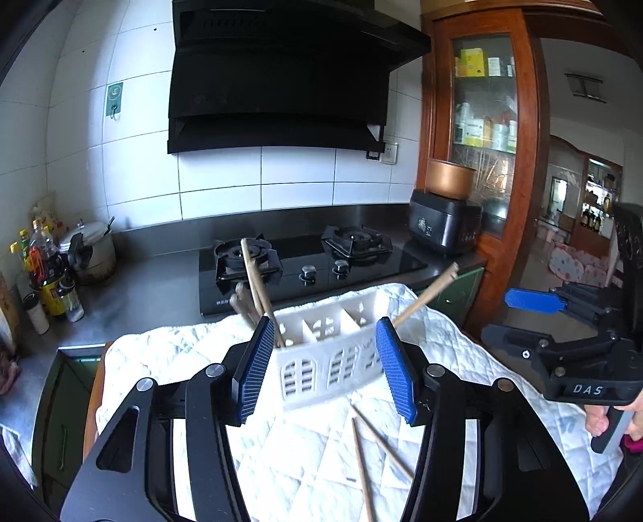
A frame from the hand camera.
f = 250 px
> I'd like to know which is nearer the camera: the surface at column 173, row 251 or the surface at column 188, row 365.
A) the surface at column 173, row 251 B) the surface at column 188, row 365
B)
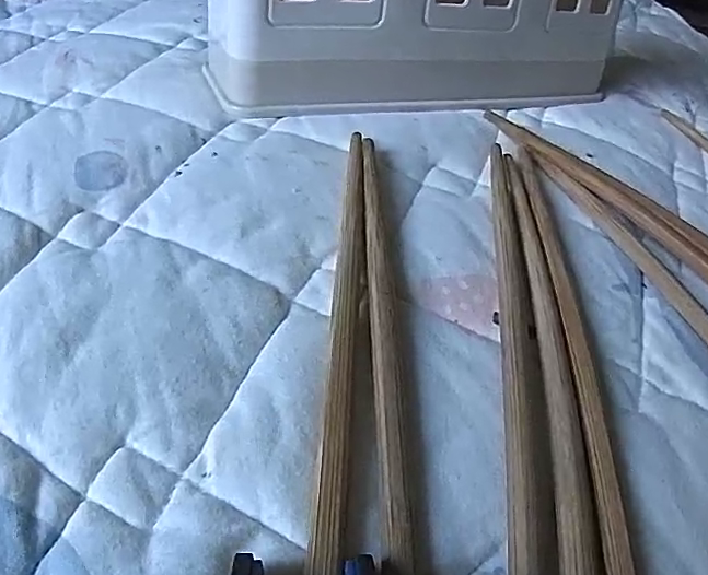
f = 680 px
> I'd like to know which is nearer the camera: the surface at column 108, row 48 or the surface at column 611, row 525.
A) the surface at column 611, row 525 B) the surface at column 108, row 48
A)
